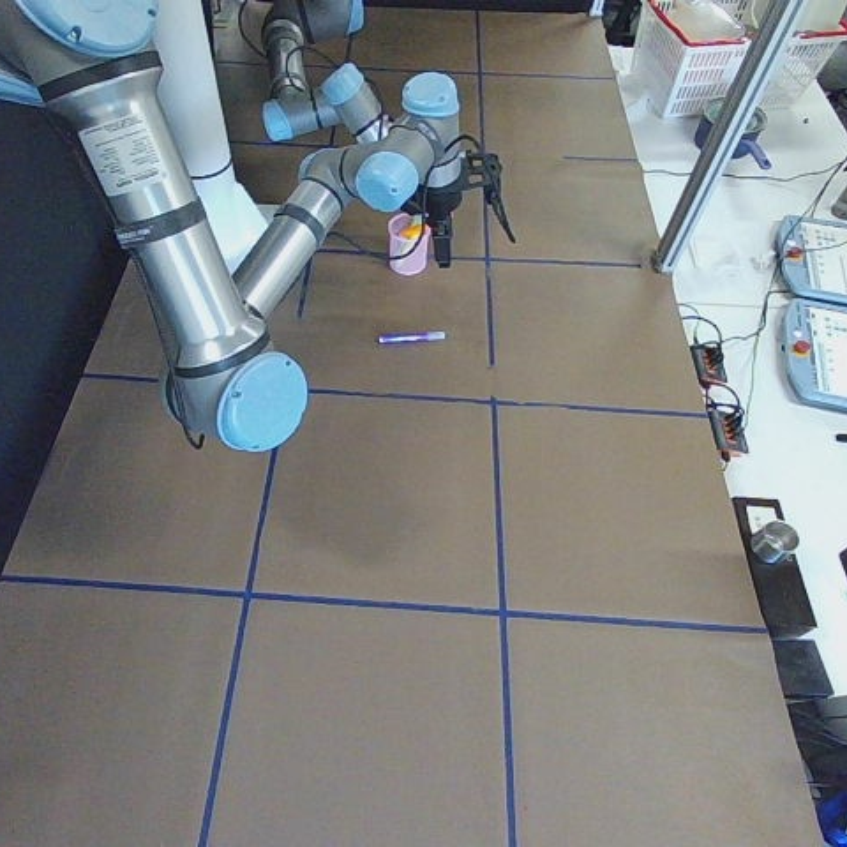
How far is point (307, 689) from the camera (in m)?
0.941
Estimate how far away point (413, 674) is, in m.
0.956
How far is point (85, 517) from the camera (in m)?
1.099
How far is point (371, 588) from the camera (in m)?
1.028
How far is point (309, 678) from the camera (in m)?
0.953
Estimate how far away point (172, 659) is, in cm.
96.9
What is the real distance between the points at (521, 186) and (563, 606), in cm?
105.8
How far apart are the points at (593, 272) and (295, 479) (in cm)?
81.5
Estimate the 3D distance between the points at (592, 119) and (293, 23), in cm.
85.0
